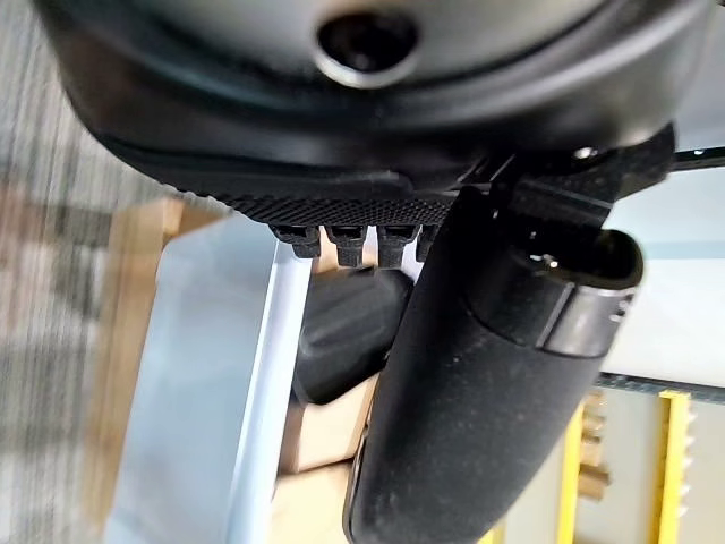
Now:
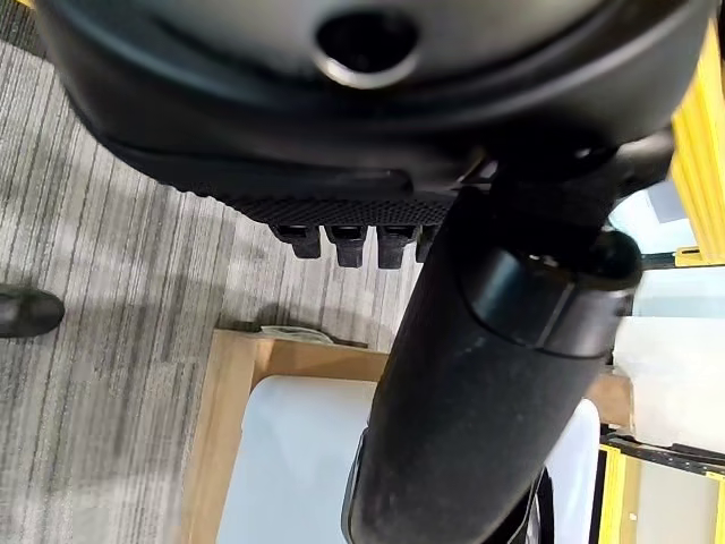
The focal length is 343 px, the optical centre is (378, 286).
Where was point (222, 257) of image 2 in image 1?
hidden
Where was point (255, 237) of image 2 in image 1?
hidden
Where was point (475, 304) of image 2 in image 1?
on the gripper
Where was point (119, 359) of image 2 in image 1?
out of view
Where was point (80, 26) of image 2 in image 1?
on the gripper
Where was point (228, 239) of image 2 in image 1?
hidden
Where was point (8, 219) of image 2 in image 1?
out of view
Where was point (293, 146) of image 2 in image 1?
on the gripper
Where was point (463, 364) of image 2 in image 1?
on the gripper
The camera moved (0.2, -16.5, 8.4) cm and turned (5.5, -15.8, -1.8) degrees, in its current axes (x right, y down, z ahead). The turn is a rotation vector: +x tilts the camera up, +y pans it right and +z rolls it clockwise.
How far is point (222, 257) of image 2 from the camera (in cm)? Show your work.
In image 1: hidden, so can't triangulate
Depth ≈ 59.0 cm
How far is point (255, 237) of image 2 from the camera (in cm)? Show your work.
In image 1: hidden, so can't triangulate
Depth ≈ 62.7 cm
